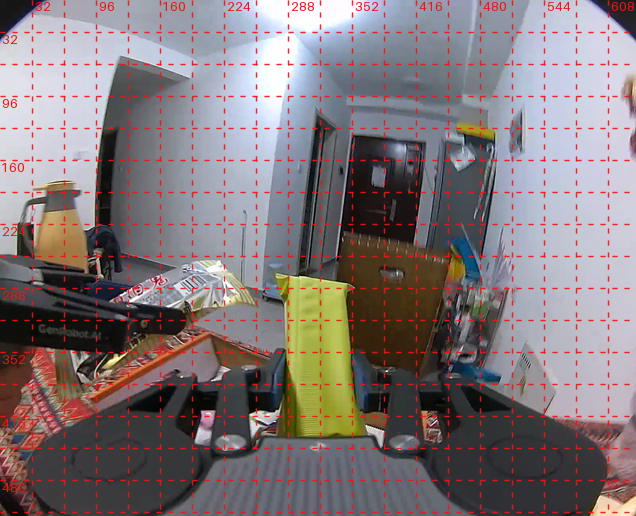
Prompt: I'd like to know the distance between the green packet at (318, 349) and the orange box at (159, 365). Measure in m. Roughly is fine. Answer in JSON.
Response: {"answer_m": 0.3}

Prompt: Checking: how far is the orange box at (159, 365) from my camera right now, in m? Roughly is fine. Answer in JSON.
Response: {"answer_m": 0.3}

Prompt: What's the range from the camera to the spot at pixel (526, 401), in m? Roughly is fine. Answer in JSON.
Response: {"answer_m": 0.9}

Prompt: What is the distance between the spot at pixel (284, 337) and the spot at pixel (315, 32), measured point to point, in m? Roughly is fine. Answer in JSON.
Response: {"answer_m": 2.9}

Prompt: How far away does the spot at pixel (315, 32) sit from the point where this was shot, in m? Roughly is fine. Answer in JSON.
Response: {"answer_m": 2.1}

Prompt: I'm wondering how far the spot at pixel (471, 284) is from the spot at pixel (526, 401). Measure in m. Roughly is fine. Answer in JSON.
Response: {"answer_m": 1.0}

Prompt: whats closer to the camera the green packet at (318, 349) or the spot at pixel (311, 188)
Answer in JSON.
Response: {"answer": "green packet at (318, 349)"}

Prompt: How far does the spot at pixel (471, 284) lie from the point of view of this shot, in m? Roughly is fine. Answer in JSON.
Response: {"answer_m": 1.7}

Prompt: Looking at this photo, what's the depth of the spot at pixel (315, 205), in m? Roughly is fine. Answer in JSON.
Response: {"answer_m": 3.8}

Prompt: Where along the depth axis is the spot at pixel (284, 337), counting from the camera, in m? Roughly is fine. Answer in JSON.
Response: {"answer_m": 2.2}

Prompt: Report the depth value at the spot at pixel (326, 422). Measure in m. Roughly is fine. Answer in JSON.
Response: {"answer_m": 0.1}

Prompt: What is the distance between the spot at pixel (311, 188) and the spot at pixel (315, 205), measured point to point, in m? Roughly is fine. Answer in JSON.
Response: {"answer_m": 0.3}

